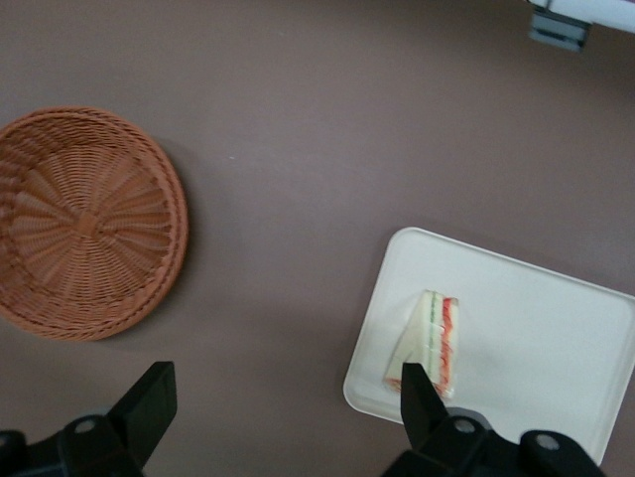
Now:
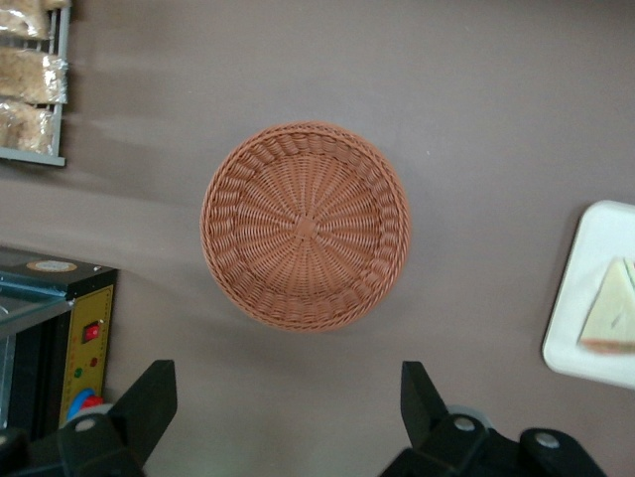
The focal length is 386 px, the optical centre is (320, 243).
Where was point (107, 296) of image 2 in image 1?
out of view
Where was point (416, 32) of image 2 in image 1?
[227, 32]
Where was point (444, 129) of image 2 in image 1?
[250, 135]
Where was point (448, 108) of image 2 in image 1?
[256, 114]
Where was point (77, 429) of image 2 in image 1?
on the gripper
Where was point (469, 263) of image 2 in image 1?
[269, 282]
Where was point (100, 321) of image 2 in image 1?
out of view
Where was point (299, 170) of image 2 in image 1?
[87, 161]
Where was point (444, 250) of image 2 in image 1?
[243, 265]
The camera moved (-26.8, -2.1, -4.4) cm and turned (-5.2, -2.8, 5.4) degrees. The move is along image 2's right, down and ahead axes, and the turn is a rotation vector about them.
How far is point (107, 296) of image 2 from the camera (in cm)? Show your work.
Same point in image 1: out of view, so can't triangulate
Depth by eye ~ 58.4 cm
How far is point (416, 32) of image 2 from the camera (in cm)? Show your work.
Same point in image 1: (227, 32)
Lens distortion: small
Without the rotation = (227, 32) rotated by (5.2, 2.8, -5.4) degrees = (220, -4)
Parallax in x = 220 - 416 = -196 px
Pixels from centre = 220 - 320 = -100 px
Depth = (focal length * move right - pixels from centre * move ahead) / parallax = (386 * (-26.8) - (-100) * (-4.4)) / (-196) = (-10344.8 - 440) / (-196) = -10784.8 / (-196) = 55.0 cm
